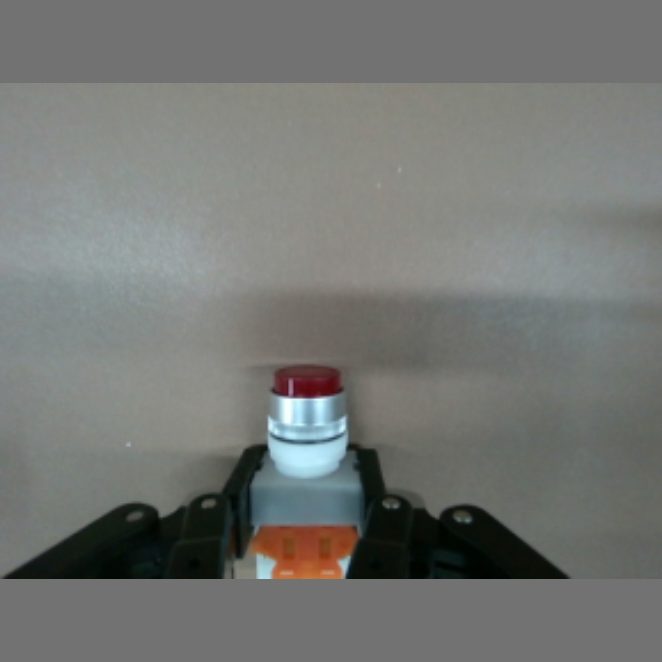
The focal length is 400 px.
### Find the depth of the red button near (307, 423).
The camera is 13.3 centimetres from the red button near (307, 423).

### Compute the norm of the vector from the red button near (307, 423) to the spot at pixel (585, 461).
12.5 centimetres or so.

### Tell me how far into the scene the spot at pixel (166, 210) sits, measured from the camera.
I'd estimate 14.7 centimetres.

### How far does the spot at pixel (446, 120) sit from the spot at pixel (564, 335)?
It's about 9.7 centimetres.

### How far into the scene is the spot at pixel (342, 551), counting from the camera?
It's about 13.4 centimetres away.

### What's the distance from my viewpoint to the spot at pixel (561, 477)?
Its depth is about 17.0 centimetres.

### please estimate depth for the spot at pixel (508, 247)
Approximately 15.8 centimetres.

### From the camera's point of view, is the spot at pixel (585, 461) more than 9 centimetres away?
yes

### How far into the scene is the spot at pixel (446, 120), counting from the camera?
Around 15.1 centimetres.

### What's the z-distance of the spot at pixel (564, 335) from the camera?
Looks like 16.3 centimetres.

